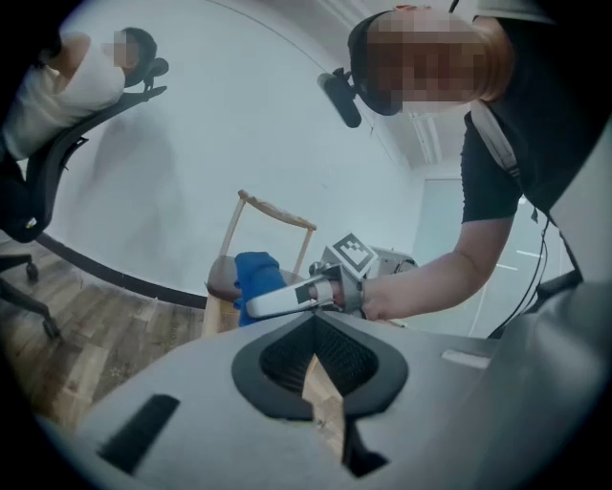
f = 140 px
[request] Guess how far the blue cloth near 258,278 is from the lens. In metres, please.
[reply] Approx. 0.189 metres
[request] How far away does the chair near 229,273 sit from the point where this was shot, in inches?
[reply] Approx. 13.4 inches
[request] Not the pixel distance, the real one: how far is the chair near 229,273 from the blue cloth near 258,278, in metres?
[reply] Approx. 0.205 metres
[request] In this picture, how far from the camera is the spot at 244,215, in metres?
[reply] Approx. 0.805 metres
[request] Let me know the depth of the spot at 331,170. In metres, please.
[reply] Approx. 1.134 metres
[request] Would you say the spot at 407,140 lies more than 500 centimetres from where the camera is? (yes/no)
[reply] No
